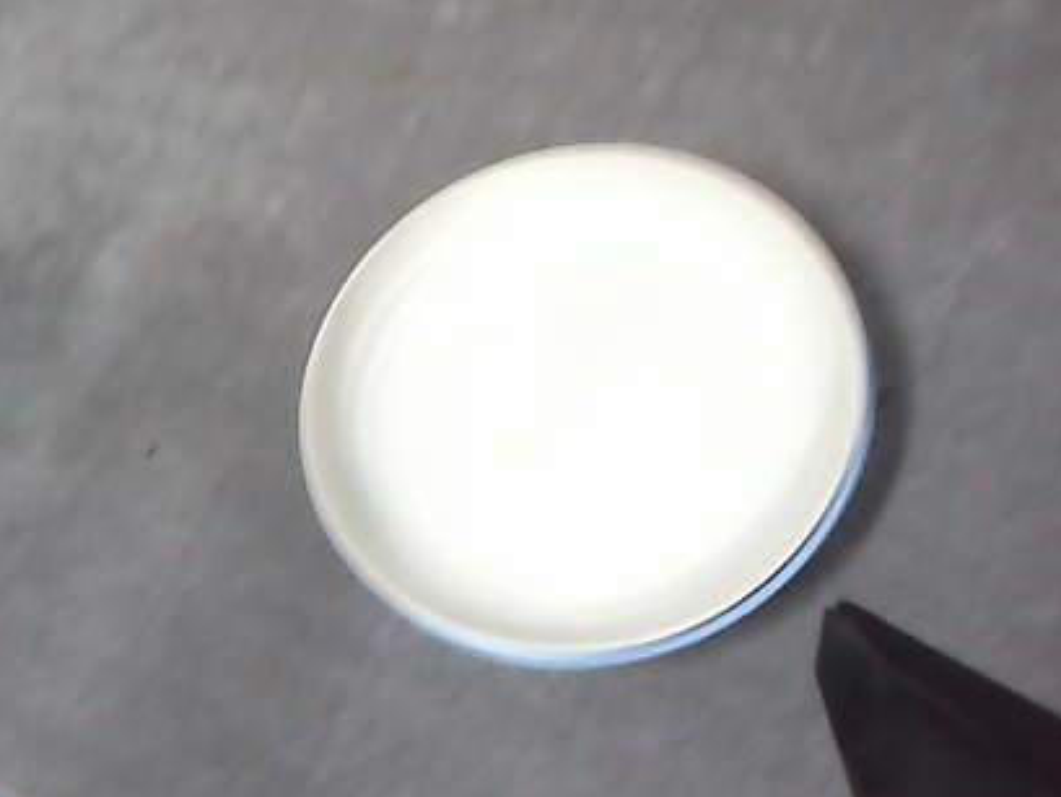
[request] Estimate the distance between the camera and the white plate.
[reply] 44.7 centimeters
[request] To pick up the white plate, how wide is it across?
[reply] 21.0 centimeters
